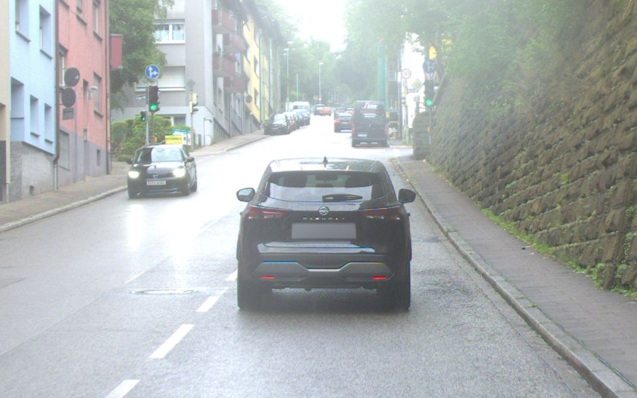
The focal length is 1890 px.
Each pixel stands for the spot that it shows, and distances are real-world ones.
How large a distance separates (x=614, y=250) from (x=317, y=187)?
5.63 metres

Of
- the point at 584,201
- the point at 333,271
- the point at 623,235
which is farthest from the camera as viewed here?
the point at 584,201

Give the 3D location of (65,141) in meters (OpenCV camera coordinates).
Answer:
(-7.35, -1.67, 54.85)

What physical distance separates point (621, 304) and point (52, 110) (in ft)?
117

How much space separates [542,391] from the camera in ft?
44.9

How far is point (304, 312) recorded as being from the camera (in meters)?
18.8

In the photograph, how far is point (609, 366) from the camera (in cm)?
1423

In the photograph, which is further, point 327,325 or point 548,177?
point 548,177

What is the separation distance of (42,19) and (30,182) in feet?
15.0

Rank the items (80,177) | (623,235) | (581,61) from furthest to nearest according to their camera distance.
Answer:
(80,177), (581,61), (623,235)

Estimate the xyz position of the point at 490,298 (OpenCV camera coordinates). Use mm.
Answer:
(2022, 1162, 22076)

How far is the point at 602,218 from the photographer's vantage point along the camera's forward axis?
24424 millimetres

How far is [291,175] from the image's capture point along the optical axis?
18934 millimetres

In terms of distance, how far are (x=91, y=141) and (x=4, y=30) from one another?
1504 centimetres

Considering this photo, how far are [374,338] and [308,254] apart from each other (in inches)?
75.8

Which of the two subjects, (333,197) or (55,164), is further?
(55,164)

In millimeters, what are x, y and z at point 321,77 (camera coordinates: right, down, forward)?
(25, -1196, 18772)

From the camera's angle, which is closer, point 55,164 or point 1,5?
point 1,5

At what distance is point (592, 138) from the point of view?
27.1 metres

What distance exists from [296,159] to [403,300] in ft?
5.80

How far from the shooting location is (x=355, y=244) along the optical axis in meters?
18.8

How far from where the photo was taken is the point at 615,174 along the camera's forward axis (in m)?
23.8

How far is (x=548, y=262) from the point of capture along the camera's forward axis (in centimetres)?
2665
